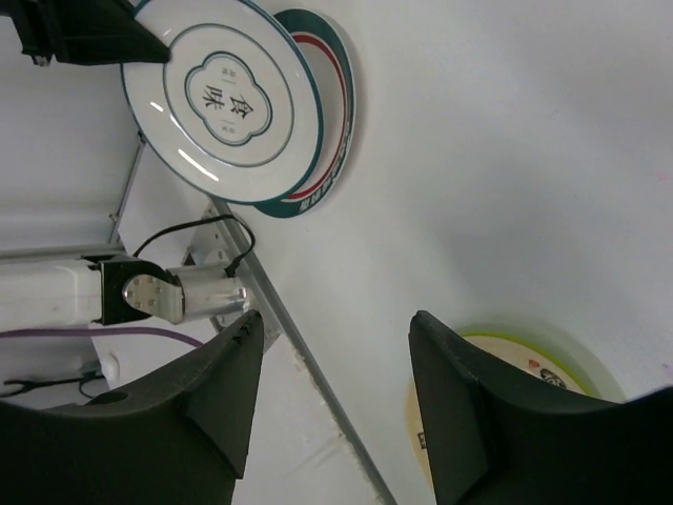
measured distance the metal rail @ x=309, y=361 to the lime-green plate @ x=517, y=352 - 22.6 cm
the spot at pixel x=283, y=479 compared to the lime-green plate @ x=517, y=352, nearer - the lime-green plate @ x=517, y=352
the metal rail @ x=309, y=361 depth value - 43.5 cm
